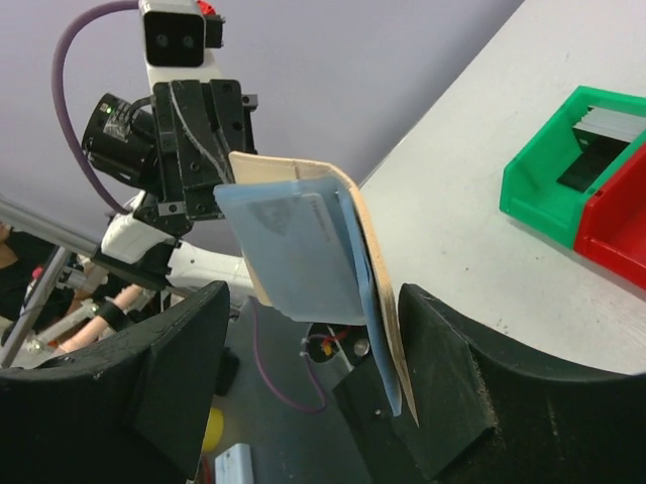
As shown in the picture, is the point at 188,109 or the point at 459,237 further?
the point at 459,237

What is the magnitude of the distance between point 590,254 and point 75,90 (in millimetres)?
773

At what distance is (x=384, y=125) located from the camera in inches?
33.23

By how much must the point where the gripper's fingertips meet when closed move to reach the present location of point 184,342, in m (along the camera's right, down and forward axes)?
(-0.032, 0.007, -0.049)

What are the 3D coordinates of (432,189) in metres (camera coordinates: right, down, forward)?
(0.200, -0.093, 0.714)

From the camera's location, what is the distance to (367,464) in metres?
0.554

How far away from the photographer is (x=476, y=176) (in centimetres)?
65.8

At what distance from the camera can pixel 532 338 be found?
0.484m

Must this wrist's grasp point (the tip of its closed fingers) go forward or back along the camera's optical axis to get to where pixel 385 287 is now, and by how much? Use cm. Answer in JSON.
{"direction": "back", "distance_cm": 2.6}

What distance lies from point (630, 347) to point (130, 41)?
2.584ft

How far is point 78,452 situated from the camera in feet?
0.196

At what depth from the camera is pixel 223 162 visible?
250 millimetres

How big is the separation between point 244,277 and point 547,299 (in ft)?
1.385

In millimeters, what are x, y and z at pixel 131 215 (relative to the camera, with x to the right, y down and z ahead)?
(-232, -31, 485)

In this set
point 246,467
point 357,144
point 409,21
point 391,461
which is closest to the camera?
point 391,461

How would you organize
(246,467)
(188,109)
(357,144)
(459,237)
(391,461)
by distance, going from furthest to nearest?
(357,144), (246,467), (459,237), (391,461), (188,109)

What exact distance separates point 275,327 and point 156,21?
0.661m

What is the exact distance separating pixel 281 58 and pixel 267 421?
0.659 m

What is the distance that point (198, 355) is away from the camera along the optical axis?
0.369 ft

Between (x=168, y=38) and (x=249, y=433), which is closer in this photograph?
(x=168, y=38)

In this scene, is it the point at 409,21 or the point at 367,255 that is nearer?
the point at 367,255

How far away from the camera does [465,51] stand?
0.810 m

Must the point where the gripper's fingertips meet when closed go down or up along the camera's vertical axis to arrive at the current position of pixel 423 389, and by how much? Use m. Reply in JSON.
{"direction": "down", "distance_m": 0.025}

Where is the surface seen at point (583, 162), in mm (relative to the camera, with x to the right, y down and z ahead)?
(359, -106, 536)

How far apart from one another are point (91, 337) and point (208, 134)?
0.767 meters

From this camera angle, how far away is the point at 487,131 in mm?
687

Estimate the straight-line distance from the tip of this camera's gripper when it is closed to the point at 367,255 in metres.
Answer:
0.033
